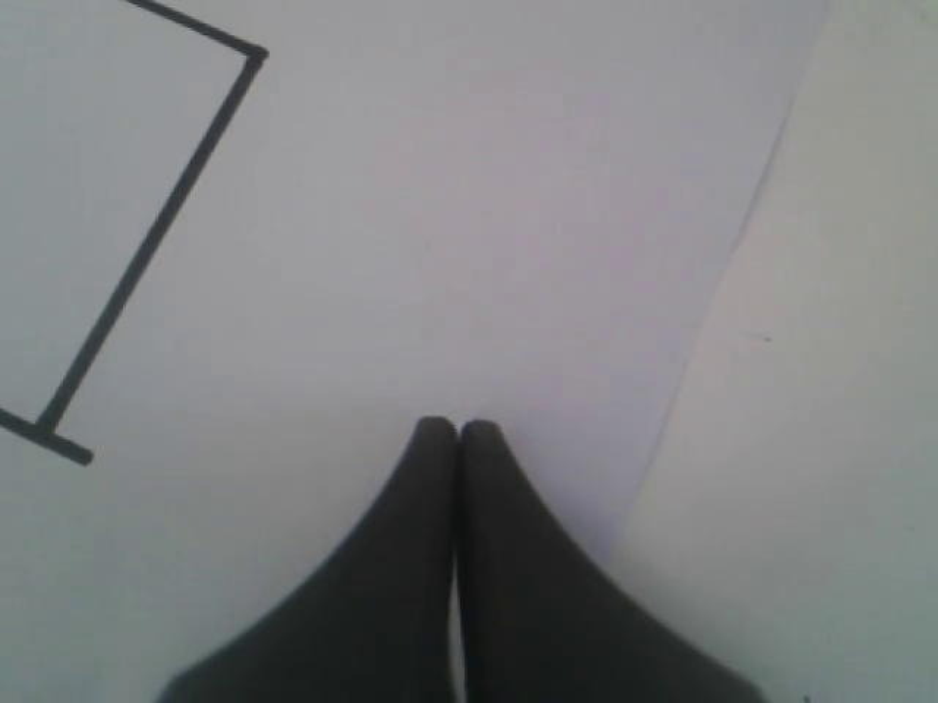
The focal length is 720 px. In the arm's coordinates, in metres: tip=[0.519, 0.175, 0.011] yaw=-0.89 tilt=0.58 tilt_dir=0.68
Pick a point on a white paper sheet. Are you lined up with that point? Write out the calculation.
White paper sheet: pixel (513, 220)
Going straight down, the gripper lands at: (463, 510)
Error right in the image ~ 0.009 m
Error up in the image ~ 0.056 m
Image right, in the arm's axes = (cos(yaw), sin(yaw)) = (cos(-0.89), sin(-0.89)) = (0.629, -0.777)
Image up, in the arm's axes = (-sin(yaw), cos(yaw)) = (0.777, 0.629)
Move = error right * image right + error up * image up = 0.009 * (0.629, -0.777) + 0.056 * (0.777, 0.629) = (0.049, 0.028) m
Goal = tip + move = (0.519, 0.175) + (0.049, 0.028) = (0.568, 0.203) m
Distance to move = sqrt(0.049**2 + 0.028**2) = 0.056 m
Lined up (within 0.02 m)? 0.056 >= 0.02, so no
